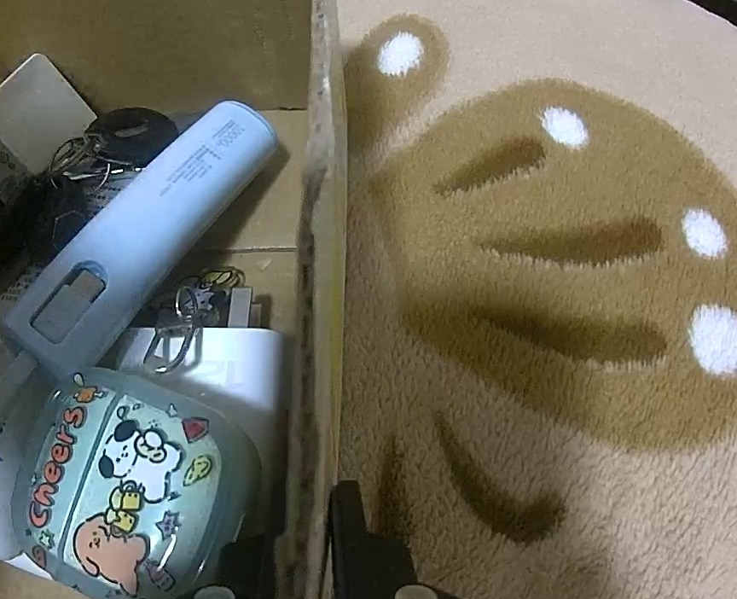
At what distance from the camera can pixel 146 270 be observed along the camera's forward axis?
0.14 m

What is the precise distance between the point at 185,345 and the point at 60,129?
0.12 m

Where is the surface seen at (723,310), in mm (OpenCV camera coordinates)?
(138, 0, 170)

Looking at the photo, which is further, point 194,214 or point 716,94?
point 716,94

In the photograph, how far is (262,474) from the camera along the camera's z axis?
0.406ft

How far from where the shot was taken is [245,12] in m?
0.16

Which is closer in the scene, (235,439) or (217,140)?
(235,439)

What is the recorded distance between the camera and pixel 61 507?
3.82 inches

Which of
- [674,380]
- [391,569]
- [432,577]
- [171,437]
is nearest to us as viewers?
[391,569]

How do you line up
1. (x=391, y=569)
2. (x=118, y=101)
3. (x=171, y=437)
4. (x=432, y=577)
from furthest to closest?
(x=118, y=101) → (x=432, y=577) → (x=171, y=437) → (x=391, y=569)

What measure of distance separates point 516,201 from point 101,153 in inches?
6.03

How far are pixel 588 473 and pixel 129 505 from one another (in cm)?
13.1

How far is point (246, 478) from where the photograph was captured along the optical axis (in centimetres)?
10.5

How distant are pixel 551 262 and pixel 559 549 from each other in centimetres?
9.6

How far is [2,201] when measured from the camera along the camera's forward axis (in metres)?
0.17

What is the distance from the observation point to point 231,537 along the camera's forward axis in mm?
100

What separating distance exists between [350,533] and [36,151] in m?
0.18

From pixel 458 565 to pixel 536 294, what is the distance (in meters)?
0.09

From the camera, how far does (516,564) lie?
137mm

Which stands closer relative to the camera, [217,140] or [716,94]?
[217,140]

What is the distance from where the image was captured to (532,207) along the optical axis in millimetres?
189

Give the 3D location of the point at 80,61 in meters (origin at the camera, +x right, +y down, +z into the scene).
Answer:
(-0.109, -0.098, 0.171)

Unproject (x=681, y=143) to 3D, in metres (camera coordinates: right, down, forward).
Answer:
(0.145, -0.075, 0.206)
